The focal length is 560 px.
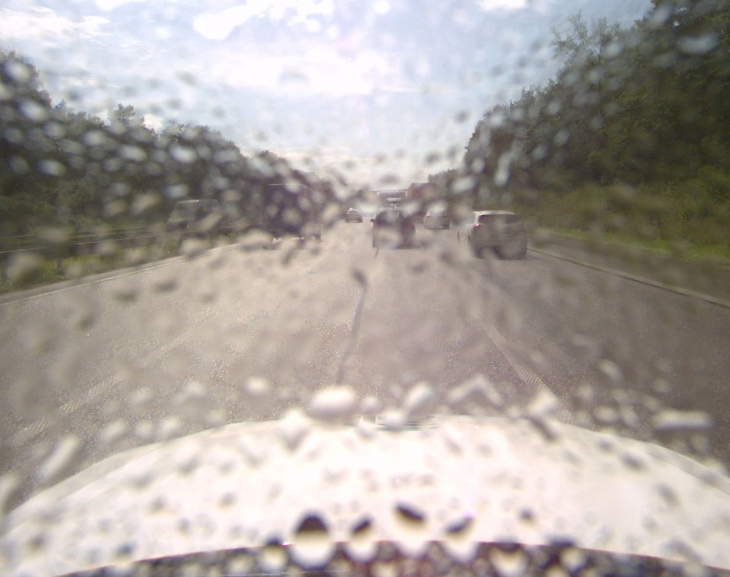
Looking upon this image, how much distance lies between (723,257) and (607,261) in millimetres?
4769

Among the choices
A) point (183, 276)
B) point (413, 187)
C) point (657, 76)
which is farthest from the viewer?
point (413, 187)

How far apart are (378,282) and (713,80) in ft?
82.8

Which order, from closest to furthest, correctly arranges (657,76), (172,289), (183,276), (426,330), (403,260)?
(426,330) → (172,289) → (183,276) → (403,260) → (657,76)

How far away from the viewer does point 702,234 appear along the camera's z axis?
20.0 meters

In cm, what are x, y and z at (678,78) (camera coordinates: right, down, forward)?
(1738, -1142, 2890)

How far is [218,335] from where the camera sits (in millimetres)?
6904

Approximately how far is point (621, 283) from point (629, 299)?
226 cm

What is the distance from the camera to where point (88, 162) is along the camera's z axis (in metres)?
75.8

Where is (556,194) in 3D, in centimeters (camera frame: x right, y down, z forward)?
(1572, -767, 4449)

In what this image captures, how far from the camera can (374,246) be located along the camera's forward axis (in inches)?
844

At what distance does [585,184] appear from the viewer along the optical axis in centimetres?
4764

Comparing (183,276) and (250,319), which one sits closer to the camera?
(250,319)

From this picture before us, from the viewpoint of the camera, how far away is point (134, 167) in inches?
2952

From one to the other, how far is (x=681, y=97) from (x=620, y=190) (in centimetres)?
680

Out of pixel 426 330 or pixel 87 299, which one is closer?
pixel 426 330

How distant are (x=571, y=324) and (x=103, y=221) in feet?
212

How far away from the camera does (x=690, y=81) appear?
26982 millimetres

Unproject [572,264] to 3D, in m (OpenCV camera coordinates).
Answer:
(5.38, -0.63, 14.30)

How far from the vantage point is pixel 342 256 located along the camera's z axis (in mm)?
18155

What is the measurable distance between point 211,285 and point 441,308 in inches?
206

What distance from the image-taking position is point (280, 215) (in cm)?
2295
